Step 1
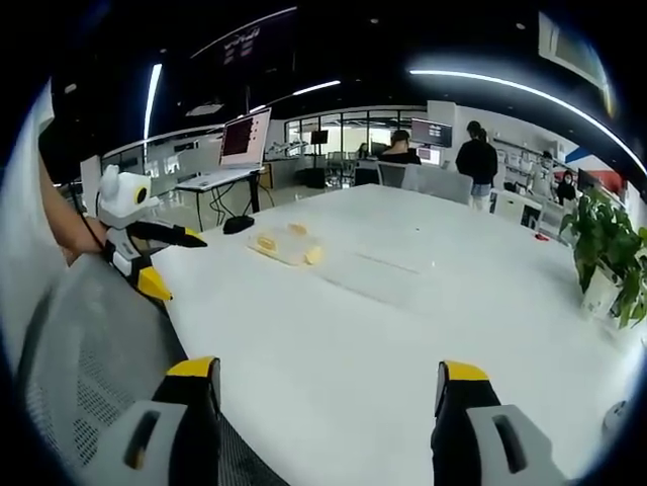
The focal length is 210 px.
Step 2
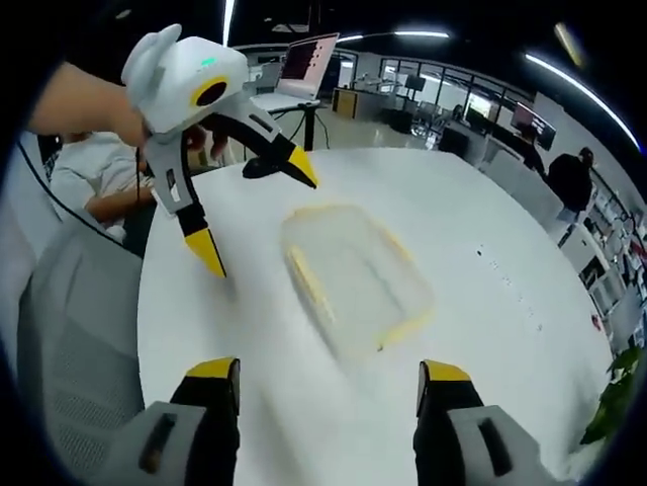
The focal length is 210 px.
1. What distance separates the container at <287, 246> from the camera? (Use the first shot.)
~0.47 m
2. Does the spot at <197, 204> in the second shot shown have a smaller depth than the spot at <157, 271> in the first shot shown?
yes
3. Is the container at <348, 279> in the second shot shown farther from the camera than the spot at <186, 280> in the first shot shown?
no
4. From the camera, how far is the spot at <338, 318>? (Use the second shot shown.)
~0.24 m
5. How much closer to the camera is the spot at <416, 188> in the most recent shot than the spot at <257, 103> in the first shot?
3.83 m
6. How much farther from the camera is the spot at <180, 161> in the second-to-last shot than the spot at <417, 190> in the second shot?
3.63 m
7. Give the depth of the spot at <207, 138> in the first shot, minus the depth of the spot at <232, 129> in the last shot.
4.21 m
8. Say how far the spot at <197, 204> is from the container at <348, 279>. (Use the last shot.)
~0.21 m
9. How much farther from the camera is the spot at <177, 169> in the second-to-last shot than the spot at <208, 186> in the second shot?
3.71 m
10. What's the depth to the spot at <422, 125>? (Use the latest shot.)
~3.80 m
